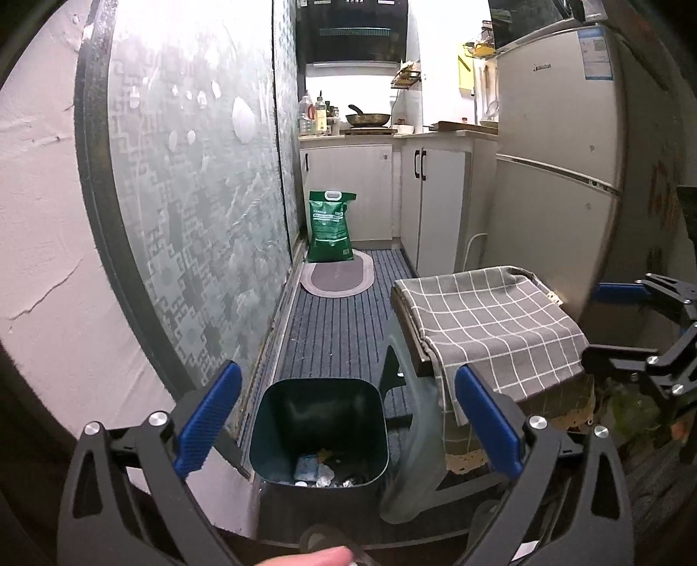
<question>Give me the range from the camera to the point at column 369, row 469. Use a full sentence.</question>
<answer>From the lens, the point at column 369, row 469 is about 54.8 centimetres away.</answer>
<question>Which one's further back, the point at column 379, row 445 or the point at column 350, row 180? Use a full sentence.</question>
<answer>When the point at column 379, row 445 and the point at column 350, row 180 are compared by camera distance, the farther is the point at column 350, row 180.</answer>
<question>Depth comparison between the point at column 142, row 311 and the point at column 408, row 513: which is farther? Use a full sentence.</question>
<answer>Between the point at column 142, row 311 and the point at column 408, row 513, the one lying at greater depth is the point at column 408, row 513.</answer>
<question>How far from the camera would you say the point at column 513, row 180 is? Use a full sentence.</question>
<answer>The z-distance from the camera to the point at column 513, row 180 is 50.6 centimetres.</answer>
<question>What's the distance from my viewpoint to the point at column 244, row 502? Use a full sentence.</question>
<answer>In this image, the depth of the point at column 244, row 502 is roughly 39.1 centimetres.</answer>
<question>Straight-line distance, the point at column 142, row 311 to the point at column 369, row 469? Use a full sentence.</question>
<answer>The straight-line distance between the point at column 142, row 311 and the point at column 369, row 469 is 59.3 centimetres.</answer>
